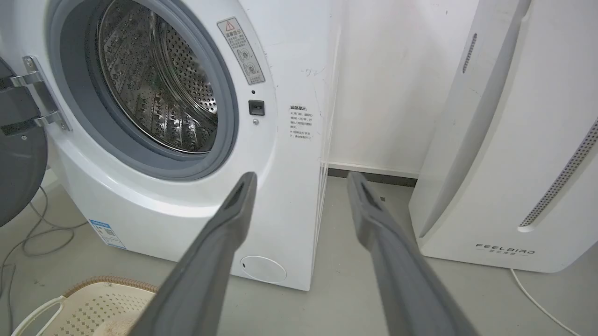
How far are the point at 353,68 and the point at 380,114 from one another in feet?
0.617

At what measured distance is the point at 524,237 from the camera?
0.542m

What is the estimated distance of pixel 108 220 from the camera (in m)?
0.570

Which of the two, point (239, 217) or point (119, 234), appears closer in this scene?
point (239, 217)

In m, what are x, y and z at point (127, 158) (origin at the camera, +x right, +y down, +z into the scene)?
(-0.344, -0.014, 0.457)

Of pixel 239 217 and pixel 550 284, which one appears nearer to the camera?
pixel 239 217

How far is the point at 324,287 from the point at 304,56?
569mm

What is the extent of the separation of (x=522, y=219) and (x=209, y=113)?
0.927 m

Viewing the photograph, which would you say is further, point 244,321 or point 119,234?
point 119,234

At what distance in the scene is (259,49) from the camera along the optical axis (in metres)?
0.288

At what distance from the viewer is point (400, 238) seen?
0.256ft

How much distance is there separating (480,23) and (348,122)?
476 millimetres

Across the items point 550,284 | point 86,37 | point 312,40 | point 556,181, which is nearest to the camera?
point 312,40

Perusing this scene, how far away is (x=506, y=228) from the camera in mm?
537

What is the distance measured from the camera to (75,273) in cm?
61.9

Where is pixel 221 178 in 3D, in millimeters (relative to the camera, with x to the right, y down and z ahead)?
(-144, 23, 432)

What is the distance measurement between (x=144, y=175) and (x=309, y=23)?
0.440 metres

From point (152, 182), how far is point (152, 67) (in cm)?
43.9

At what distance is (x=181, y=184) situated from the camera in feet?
1.525

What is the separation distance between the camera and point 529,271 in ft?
2.064

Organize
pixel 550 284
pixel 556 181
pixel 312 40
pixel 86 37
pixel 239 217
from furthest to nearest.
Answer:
1. pixel 550 284
2. pixel 556 181
3. pixel 86 37
4. pixel 312 40
5. pixel 239 217

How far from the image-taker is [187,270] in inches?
2.51

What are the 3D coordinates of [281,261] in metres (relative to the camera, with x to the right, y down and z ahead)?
(-0.040, 0.213, 0.514)
